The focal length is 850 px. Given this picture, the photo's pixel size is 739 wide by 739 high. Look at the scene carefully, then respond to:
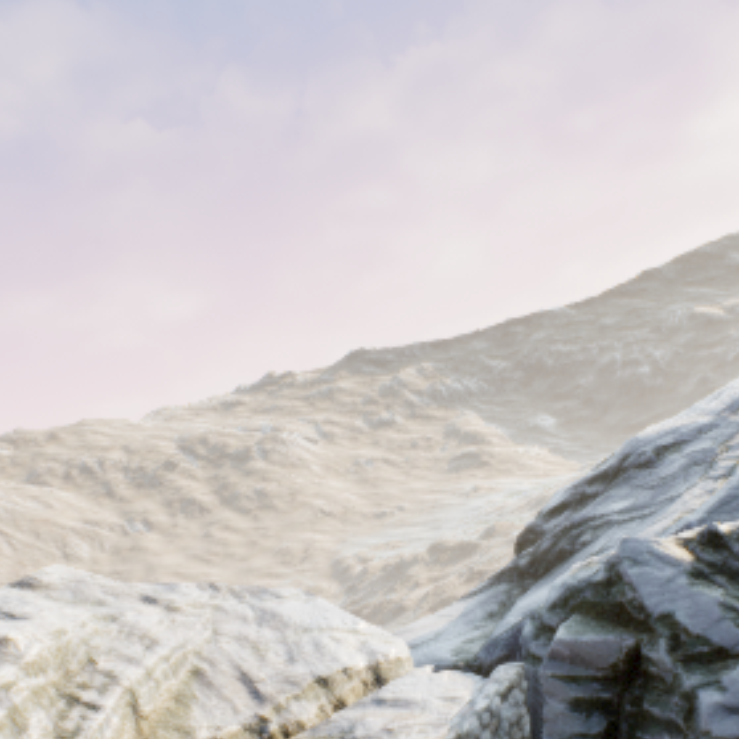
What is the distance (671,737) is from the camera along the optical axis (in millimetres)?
8668

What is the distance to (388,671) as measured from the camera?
15.6 m

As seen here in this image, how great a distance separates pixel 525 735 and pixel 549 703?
2140mm

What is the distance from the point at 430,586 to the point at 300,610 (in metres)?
59.4

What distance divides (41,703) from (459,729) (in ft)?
23.5

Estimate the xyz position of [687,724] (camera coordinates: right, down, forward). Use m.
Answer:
(3.47, 3.89, 8.47)

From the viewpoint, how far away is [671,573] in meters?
9.69

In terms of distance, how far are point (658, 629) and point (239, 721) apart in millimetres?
7886

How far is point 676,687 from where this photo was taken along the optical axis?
28.7 feet

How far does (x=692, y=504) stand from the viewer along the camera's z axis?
13.9 m

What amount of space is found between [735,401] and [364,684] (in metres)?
9.64

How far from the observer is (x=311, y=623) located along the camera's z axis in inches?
705

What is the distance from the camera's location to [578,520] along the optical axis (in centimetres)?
1835

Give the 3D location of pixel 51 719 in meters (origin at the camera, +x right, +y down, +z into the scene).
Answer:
(-4.98, 5.62, 13.22)

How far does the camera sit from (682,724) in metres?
8.48

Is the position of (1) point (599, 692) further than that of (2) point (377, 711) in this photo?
No

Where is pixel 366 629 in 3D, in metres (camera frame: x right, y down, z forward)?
(-0.01, 5.60, 17.41)

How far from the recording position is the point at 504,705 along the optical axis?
457 inches

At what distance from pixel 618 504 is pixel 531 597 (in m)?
2.86
